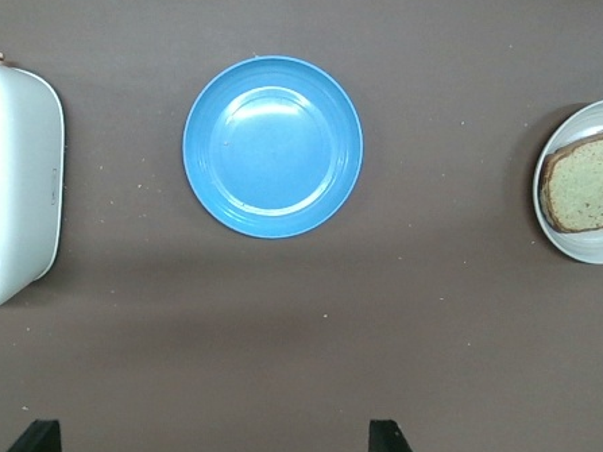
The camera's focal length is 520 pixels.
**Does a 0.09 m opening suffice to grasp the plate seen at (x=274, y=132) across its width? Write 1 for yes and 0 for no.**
0

